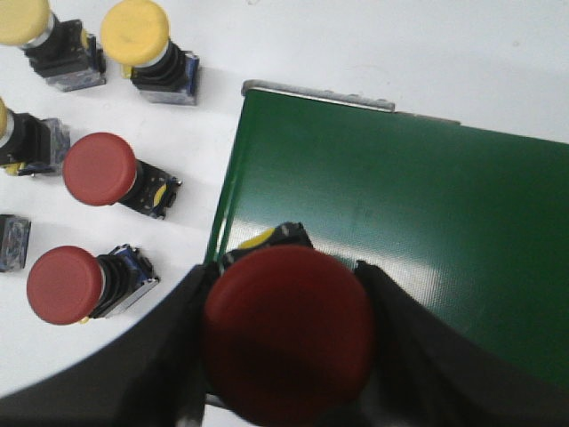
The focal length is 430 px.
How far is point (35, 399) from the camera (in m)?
0.061
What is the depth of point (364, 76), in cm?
29.9
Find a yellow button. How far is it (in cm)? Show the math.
Location: (135, 28)
Endpoints: (101, 33), (168, 33)
Size in pixels = 168 - 101 = 67 px
Real size ≈ 3.6 cm
Depth = focal length × real size / size in pixels = 430 × 3.6 / 67 = 23.1 cm
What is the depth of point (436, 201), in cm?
21.4
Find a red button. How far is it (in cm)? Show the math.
Location: (66, 276)
Endpoints: (64, 246), (64, 324)
Size in pixels = 324 - 246 = 78 px
Real size ≈ 3.7 cm
Depth = focal length × real size / size in pixels = 430 × 3.7 / 78 = 20.4 cm
